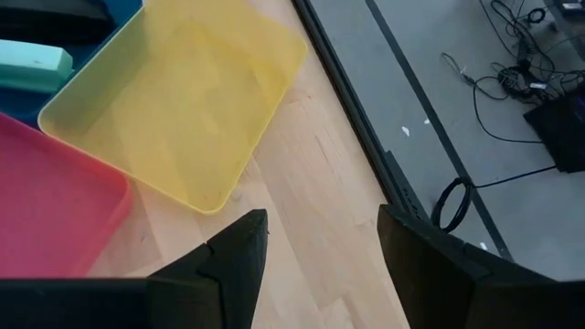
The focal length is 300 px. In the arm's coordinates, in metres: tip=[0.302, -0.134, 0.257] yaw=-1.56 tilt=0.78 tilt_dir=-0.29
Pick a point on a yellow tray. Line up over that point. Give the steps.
Yellow tray: at (184, 101)
Spot straight below the gripper: (239, 260)
Offset right in the image ≈ -0.087 m
Offset up in the image ≈ 0.191 m
Image right, in the arm's axes = (cos(yaw), sin(yaw)) = (cos(-1.56), sin(-1.56)) = (0.011, -1.000)
Image up, in the arm's axes = (-sin(yaw), cos(yaw)) = (1.000, 0.011)
Move = offset right · image right + offset up · image up = -0.087 · (0.011, -1.000) + 0.191 · (1.000, 0.011) = (0.190, 0.089) m
Target = tip + move = (0.302, -0.134) + (0.190, 0.089) = (0.492, -0.045) m
Length of the move = √(0.190² + 0.089²) = 0.210 m
Lined up before the move (within 0.02 m)? 0.210 ≥ 0.02, so no
